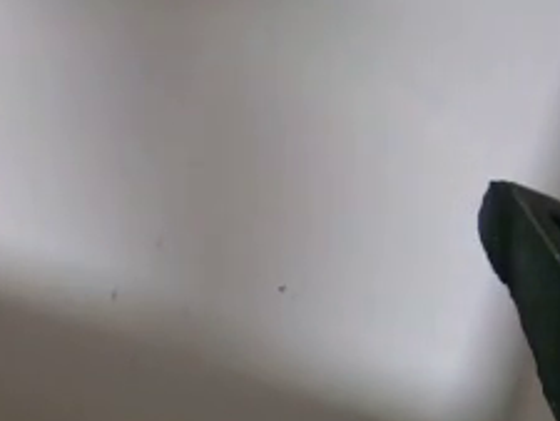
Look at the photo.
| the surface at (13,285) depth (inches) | 13.8 |
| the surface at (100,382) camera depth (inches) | 14.2 |
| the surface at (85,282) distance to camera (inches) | 14.1 |
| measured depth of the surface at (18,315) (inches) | 13.9 |
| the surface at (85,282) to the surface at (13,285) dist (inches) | 1.3 |
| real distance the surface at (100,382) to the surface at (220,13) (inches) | 6.8 |
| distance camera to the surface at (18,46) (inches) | 13.7 |
